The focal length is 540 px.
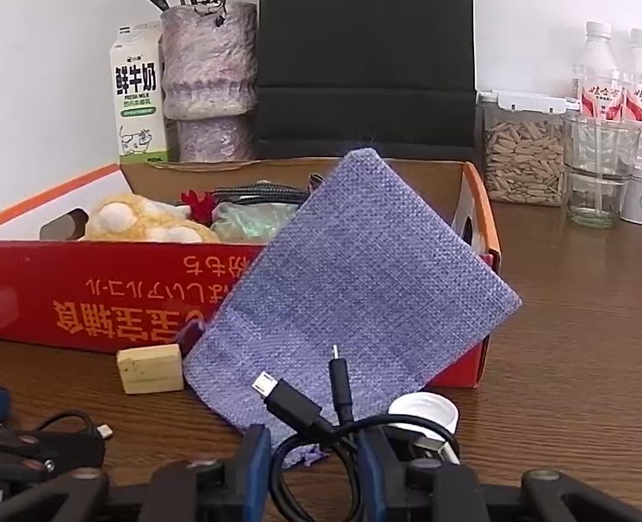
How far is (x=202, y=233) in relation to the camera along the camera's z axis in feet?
1.14

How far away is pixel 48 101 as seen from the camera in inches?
33.61

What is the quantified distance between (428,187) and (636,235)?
0.25 m

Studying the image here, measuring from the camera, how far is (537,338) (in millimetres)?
307

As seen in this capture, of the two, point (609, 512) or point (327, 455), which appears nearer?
point (609, 512)

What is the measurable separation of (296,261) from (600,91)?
0.53 metres

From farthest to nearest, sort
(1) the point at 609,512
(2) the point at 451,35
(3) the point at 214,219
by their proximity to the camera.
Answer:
(2) the point at 451,35 > (3) the point at 214,219 > (1) the point at 609,512

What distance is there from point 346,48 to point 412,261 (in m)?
0.45

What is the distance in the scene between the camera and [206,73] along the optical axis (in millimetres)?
637

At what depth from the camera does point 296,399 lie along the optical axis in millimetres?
164

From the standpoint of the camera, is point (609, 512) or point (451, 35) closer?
point (609, 512)

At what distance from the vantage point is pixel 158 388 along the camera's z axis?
26.3cm

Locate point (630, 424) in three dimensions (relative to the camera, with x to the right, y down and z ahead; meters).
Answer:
(0.152, 0.076, 0.224)

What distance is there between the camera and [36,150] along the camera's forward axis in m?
0.90

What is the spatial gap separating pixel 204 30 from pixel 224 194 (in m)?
0.33

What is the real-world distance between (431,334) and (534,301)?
0.15 meters

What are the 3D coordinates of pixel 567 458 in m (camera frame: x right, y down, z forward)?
(0.108, 0.084, 0.208)

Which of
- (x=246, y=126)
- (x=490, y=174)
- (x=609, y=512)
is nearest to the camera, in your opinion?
(x=609, y=512)

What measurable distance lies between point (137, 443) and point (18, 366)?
4.73 inches

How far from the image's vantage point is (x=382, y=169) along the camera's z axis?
0.22 m

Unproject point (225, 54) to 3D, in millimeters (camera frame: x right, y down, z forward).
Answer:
(-117, -260, 635)

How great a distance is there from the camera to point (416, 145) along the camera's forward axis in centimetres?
60.8

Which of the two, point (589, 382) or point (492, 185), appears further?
point (492, 185)
